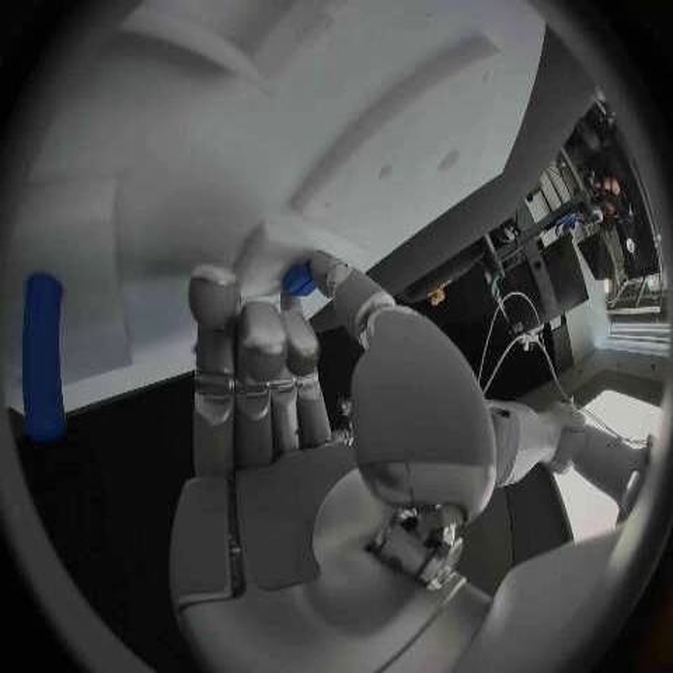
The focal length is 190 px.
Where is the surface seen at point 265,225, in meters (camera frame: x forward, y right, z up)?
(0.086, -0.032, 0.045)

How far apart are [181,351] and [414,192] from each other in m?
0.231

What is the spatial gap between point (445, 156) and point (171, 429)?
30.25 inches

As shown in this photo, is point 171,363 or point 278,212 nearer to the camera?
point 278,212

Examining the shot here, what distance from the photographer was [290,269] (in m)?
0.134

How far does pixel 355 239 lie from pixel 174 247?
12.0 centimetres

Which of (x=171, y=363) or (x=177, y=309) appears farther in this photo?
(x=171, y=363)

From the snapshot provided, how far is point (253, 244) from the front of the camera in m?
0.092

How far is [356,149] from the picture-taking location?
66 mm

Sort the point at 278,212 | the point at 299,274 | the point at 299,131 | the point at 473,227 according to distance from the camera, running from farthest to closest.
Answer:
1. the point at 473,227
2. the point at 299,274
3. the point at 278,212
4. the point at 299,131

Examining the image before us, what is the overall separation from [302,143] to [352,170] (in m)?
0.029

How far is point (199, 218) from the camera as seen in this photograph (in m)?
0.060

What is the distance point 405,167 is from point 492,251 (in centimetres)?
113.0

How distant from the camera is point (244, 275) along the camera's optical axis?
0.110 m

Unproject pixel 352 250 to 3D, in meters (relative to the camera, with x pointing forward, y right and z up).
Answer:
(0.152, 0.018, 0.058)

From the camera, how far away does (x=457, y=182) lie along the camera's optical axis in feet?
0.388

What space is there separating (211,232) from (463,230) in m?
0.421

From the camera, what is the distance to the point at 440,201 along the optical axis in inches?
5.45

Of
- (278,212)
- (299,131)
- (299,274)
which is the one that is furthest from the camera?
(299,274)

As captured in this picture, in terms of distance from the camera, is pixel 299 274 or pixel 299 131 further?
pixel 299 274

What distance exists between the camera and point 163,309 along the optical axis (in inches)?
3.56

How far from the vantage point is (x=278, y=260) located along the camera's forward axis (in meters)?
0.115

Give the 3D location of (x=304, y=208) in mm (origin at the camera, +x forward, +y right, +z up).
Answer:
(86, -13, 51)
